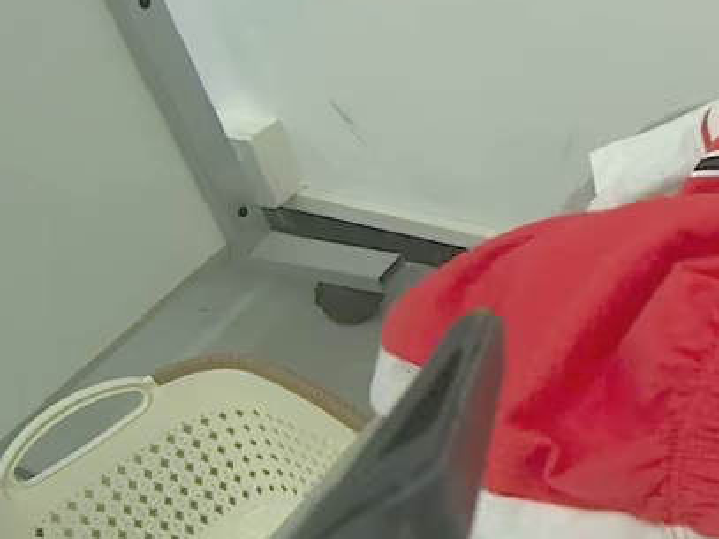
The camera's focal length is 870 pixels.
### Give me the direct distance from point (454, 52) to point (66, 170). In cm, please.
Straight line: 35.6 cm.

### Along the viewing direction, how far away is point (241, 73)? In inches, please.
Around 38.8 in.

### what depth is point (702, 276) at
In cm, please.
About 22.4 cm from the camera.

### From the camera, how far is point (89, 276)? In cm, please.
90.1 cm from the camera.

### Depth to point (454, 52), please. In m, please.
Roughly 0.778 m from the viewpoint.

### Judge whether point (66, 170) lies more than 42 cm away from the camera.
Yes

